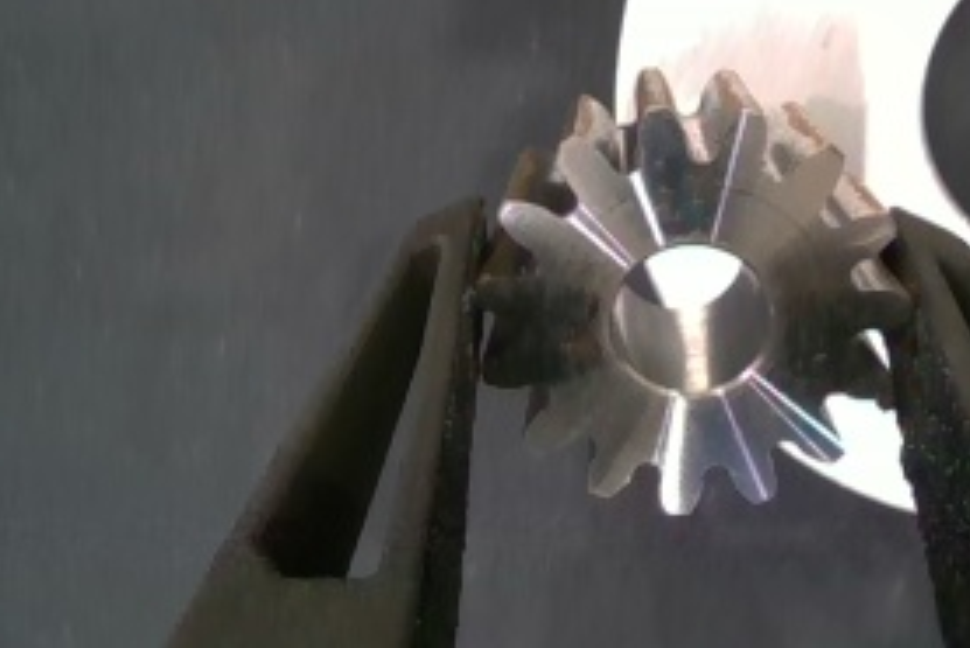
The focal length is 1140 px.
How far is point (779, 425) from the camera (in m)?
0.116
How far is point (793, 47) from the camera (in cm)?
16.5
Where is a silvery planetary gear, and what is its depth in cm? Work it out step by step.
Pixel: (698, 295)
Edges: (578, 439), (821, 140)
Apparent size = sqrt((821 - 578)**2 + (439 - 140)**2) = 385 px
Actual size ~ 3.9 cm
Distance from the camera = focal length * actual size / apparent size = 1140 * 3.9 / 385 = 11.5 cm
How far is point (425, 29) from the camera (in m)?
0.169
